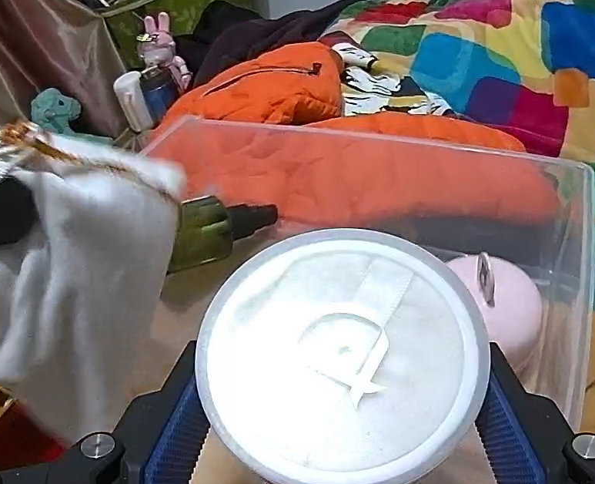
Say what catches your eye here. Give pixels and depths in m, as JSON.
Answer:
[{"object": "round tub", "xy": [344, 361], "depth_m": 0.096}]

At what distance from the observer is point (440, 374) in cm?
9.1

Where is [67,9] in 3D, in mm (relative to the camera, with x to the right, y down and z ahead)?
(-929, -902, 1562)

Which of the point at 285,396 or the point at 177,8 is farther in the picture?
the point at 177,8

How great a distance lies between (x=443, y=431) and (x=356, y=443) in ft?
0.06

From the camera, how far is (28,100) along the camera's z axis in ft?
5.49

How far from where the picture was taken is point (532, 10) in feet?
2.05

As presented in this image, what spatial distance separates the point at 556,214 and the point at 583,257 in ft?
0.22

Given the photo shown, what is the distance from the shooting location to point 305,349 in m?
0.10

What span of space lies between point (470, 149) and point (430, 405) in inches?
6.79

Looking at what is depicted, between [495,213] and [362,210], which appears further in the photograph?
[362,210]

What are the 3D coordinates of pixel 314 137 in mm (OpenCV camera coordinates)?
(9, -59, 266)

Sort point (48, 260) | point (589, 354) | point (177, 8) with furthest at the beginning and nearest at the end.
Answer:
point (177, 8) → point (589, 354) → point (48, 260)

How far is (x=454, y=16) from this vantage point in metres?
0.68

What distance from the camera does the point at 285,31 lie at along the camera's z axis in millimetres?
906

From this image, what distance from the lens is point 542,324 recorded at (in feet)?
0.62

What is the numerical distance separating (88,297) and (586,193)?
0.20 metres

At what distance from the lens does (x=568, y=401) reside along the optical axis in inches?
4.70
